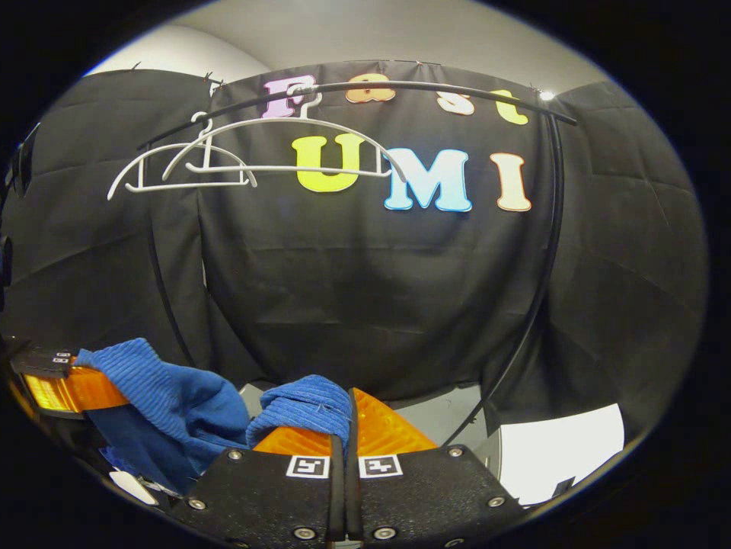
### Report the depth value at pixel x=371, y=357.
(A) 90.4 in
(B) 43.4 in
B

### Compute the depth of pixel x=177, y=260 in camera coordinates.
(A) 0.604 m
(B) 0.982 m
B

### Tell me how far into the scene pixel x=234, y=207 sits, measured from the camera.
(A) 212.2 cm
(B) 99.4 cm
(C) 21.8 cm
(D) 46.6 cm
B

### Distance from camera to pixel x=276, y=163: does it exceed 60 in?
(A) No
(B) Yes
A

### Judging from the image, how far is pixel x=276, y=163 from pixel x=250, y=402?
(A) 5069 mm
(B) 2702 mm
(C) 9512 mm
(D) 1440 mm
D

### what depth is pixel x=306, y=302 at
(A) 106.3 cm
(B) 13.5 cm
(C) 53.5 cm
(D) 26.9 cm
A

